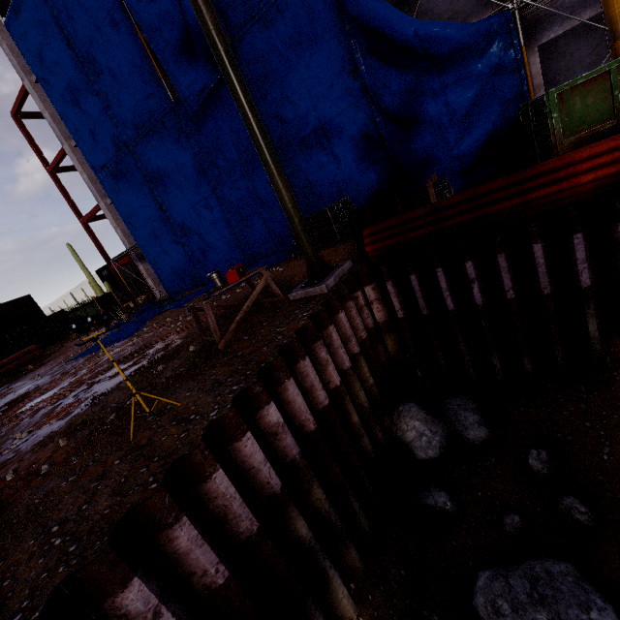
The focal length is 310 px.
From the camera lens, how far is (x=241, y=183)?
548 inches

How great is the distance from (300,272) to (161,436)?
638cm

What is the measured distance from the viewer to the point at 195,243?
671 inches

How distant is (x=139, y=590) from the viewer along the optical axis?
2.44 metres

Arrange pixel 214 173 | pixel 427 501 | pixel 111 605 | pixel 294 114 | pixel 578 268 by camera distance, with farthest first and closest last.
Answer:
pixel 214 173, pixel 294 114, pixel 427 501, pixel 578 268, pixel 111 605

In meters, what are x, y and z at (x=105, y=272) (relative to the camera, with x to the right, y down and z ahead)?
(-23.22, -4.23, 35.12)

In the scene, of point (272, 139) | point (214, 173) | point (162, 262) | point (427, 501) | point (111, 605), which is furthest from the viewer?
point (162, 262)

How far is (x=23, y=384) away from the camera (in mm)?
12969

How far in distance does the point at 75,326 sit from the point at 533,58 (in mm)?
13710

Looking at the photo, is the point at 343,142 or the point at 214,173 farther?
the point at 214,173

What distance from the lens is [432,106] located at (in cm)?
937

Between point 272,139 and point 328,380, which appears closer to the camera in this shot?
point 328,380

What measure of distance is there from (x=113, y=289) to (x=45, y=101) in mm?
20384

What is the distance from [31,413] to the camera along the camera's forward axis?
7.50m

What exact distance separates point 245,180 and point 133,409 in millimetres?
12123

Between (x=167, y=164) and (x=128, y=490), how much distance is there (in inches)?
636

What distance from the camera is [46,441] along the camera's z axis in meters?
5.03

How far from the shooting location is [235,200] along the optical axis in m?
14.5

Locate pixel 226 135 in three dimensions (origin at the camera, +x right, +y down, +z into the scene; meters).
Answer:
(-3.56, -7.42, 13.16)

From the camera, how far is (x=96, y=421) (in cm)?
497

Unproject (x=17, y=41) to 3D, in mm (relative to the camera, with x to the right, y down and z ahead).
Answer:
(-15031, -13834, 15953)

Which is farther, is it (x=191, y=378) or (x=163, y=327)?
(x=163, y=327)

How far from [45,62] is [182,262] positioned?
38.6 ft
